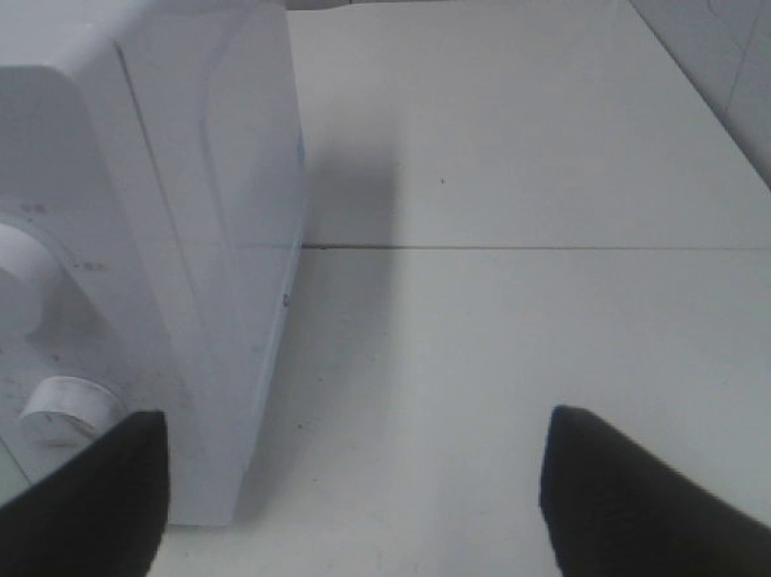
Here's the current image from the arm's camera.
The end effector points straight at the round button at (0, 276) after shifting 107 millimetres to the left and 4 millimetres up.
